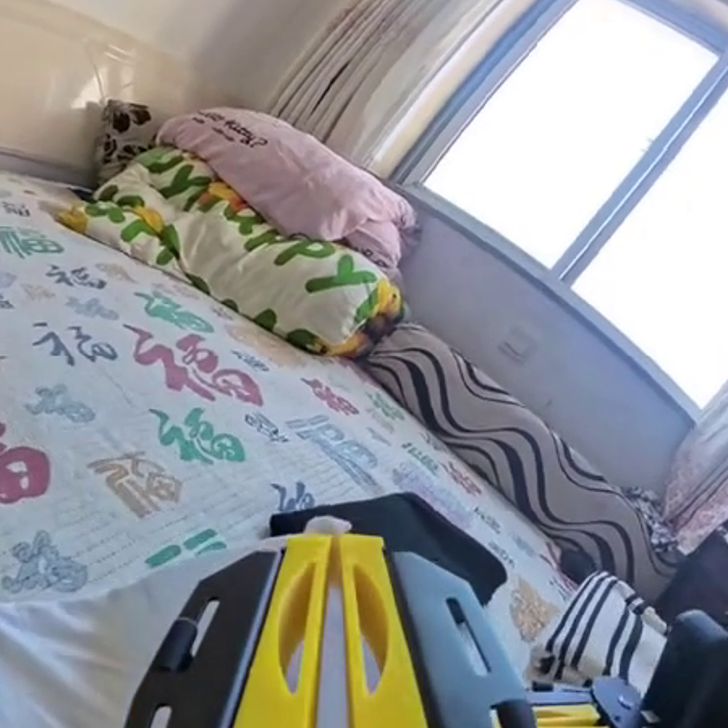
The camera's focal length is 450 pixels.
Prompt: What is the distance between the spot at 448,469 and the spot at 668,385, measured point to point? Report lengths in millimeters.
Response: 890 millimeters

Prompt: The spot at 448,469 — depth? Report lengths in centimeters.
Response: 104.0 centimeters

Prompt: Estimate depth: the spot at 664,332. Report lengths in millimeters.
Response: 1510 millimeters

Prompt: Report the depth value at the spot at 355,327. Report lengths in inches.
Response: 45.6 inches

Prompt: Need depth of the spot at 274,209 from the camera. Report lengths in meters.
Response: 1.295 meters

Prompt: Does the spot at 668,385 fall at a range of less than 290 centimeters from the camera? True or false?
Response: True

